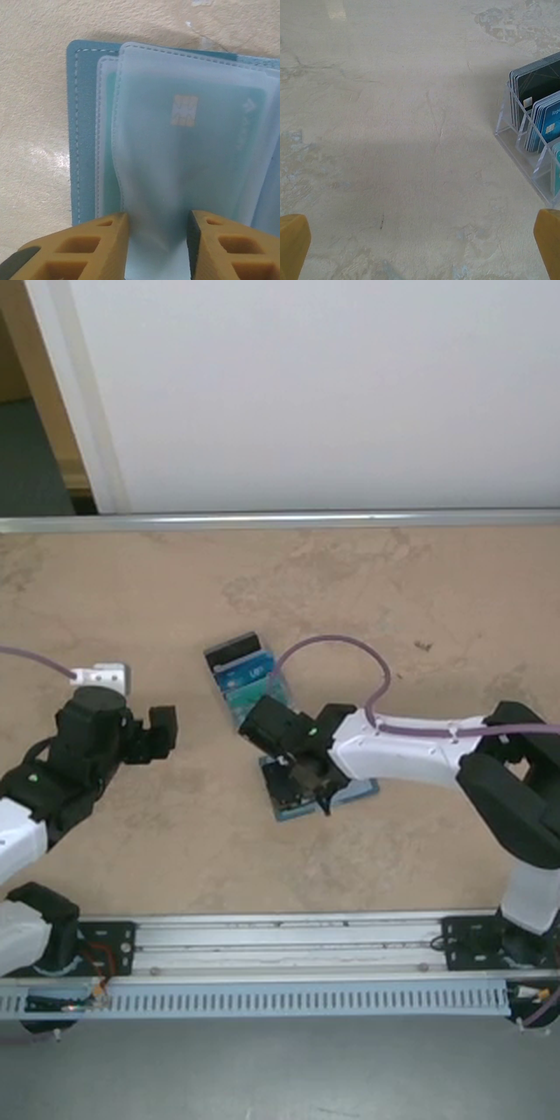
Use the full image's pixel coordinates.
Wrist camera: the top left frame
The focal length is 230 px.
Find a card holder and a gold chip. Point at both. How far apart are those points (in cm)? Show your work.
Card holder: at (81, 134), depth: about 8.9 cm
Gold chip: at (185, 111), depth: about 7.9 cm
Difference in the image plane: about 4.0 cm
Depth difference = 8.9 - 7.9 = 1.0 cm
Distance = sqrt(difference in the image plane^2 + depth difference^2) = sqrt(4.0^2 + 1.0^2) = 4.1 cm
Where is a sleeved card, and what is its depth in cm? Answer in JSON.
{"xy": [218, 134], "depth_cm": 8.1}
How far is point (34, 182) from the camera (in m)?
0.101
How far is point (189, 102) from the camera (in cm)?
7.8
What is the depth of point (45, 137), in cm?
9.6
